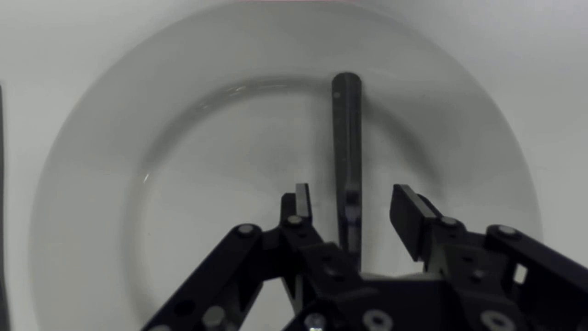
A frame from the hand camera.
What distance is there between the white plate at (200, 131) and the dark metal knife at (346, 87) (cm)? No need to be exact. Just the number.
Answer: 9
